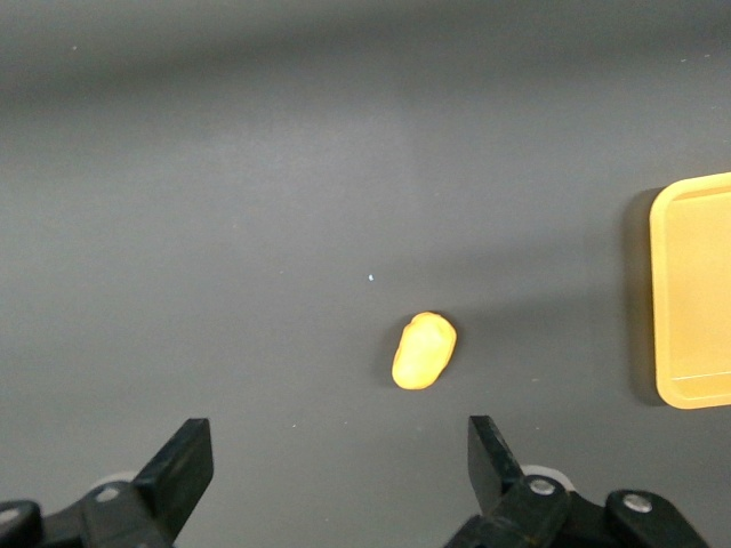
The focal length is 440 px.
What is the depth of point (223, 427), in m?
0.57
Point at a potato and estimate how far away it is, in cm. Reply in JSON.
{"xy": [424, 352], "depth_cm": 49.1}
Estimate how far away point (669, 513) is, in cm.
9.5
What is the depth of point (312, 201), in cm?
50.8
